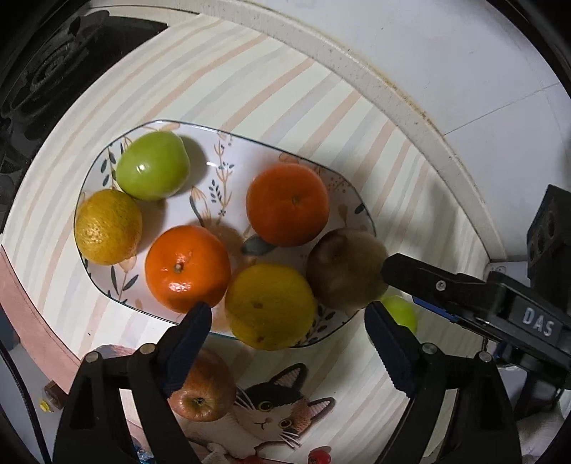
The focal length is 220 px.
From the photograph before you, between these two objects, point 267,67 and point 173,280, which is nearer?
point 173,280

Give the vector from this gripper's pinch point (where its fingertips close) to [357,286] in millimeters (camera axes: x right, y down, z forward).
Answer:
(47, -6, 10)

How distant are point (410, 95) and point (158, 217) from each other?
1.061ft

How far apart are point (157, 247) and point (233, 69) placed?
0.220 meters

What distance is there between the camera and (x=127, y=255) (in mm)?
128

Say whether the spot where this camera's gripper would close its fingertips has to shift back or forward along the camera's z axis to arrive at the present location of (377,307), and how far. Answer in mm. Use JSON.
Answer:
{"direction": "back", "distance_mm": 29}

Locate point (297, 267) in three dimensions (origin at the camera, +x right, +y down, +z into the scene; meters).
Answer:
(0.010, 0.022, 0.193)

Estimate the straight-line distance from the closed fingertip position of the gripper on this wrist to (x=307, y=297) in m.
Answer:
0.014

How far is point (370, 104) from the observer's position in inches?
9.55

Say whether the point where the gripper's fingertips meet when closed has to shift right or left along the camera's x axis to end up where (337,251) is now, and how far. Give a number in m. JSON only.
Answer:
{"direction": "right", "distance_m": 0.035}

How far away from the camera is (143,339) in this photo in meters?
0.156

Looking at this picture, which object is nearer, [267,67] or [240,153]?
[240,153]

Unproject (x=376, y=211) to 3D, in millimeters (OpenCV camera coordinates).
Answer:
(101, -35, 230)

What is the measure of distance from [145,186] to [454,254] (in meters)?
0.395

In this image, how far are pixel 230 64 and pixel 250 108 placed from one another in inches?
3.19

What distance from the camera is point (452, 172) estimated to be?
251 millimetres

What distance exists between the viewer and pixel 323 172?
7.28 inches

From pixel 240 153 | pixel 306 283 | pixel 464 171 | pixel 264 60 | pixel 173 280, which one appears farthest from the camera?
pixel 464 171

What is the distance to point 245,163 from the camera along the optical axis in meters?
0.177

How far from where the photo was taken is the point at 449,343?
26.7 centimetres

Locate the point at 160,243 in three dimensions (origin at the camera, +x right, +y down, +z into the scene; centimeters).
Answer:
(-8.2, 0.1, 12.5)

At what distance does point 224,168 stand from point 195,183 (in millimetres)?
28

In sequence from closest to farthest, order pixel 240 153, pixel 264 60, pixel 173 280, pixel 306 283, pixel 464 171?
1. pixel 173 280
2. pixel 306 283
3. pixel 240 153
4. pixel 264 60
5. pixel 464 171

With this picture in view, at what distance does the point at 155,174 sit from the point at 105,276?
0.096 m

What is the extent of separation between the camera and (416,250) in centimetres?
24.6

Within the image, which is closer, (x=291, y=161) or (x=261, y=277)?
(x=261, y=277)

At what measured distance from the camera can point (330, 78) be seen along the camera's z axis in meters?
0.228
